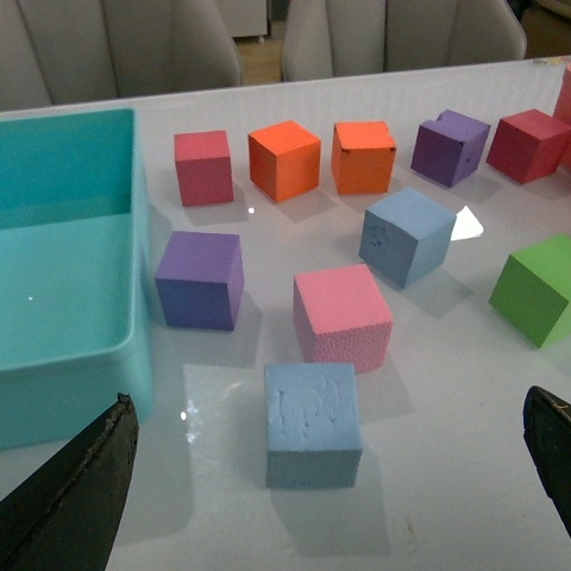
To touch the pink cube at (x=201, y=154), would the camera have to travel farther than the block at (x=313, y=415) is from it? yes
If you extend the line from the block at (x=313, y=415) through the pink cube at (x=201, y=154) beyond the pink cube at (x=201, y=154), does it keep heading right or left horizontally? left
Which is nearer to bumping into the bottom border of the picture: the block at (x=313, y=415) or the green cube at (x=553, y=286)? the block
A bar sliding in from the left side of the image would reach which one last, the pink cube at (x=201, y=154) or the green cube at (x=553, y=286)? the green cube
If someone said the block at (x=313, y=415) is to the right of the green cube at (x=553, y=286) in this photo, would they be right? no
